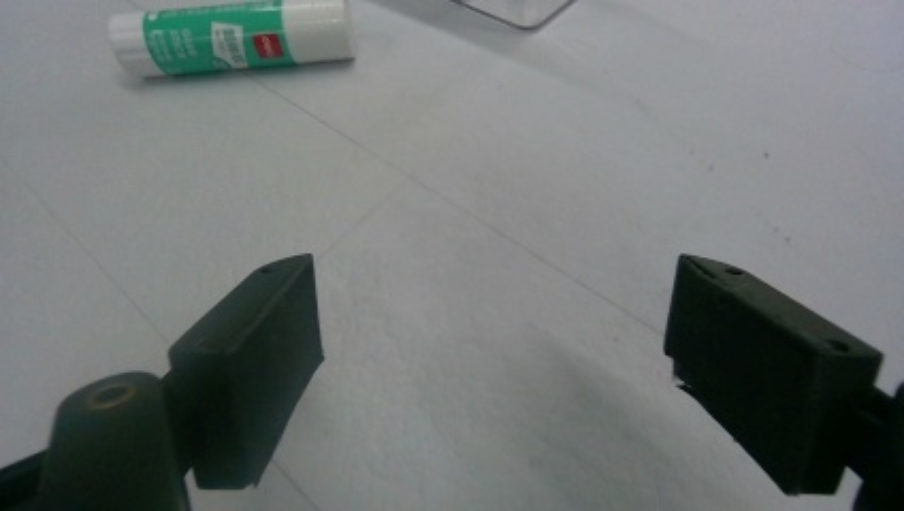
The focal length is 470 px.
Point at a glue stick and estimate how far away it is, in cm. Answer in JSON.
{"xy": [278, 33], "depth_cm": 18.9}
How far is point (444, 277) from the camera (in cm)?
14.6
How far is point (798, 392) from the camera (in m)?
0.065
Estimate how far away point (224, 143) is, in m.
0.182
